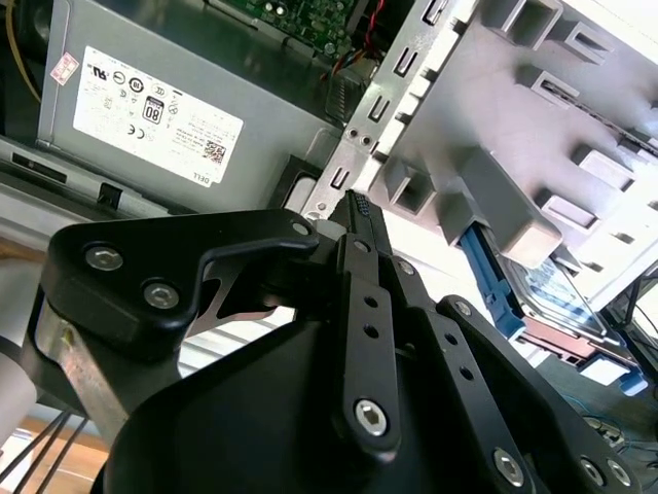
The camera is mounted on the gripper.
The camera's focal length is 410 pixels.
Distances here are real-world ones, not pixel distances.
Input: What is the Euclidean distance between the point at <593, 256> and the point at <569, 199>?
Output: About 8.7 cm.
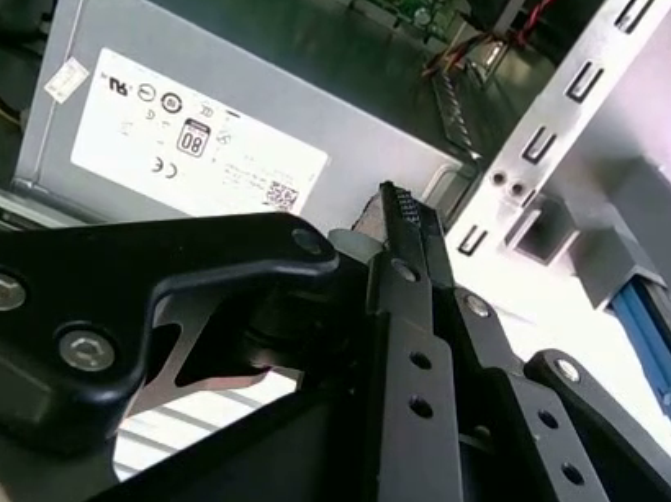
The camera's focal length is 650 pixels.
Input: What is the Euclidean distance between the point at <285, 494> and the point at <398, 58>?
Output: About 25.2 cm.
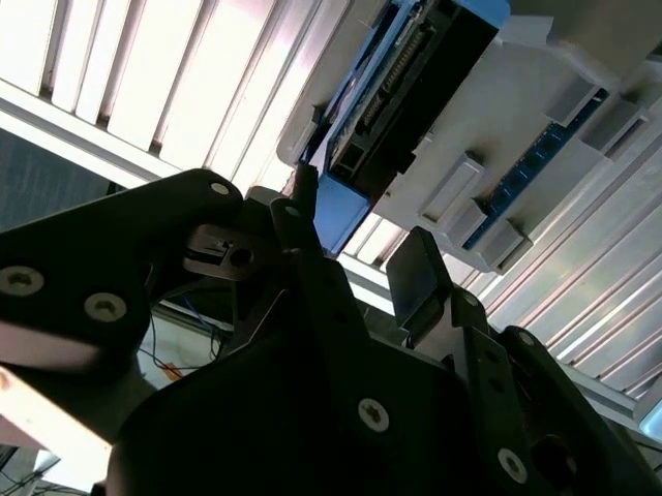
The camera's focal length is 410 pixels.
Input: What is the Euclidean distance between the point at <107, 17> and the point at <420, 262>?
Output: About 26.1 cm.
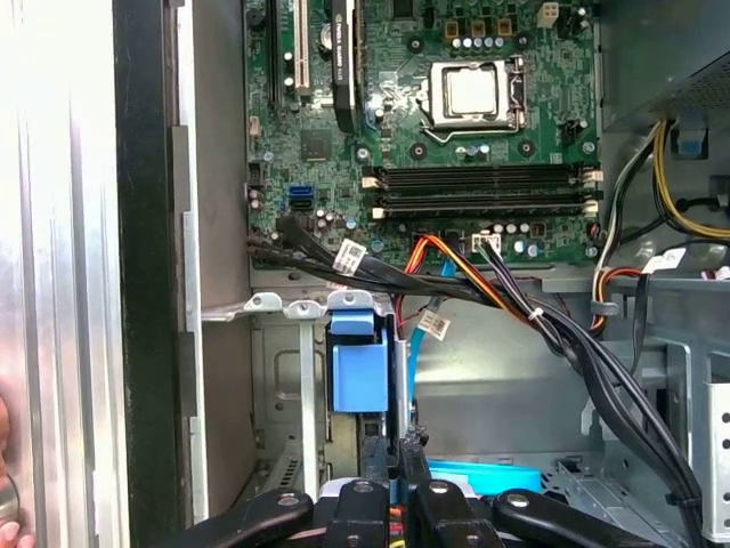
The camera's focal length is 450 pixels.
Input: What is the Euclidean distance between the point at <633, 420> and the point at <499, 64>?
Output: About 24.0 cm.
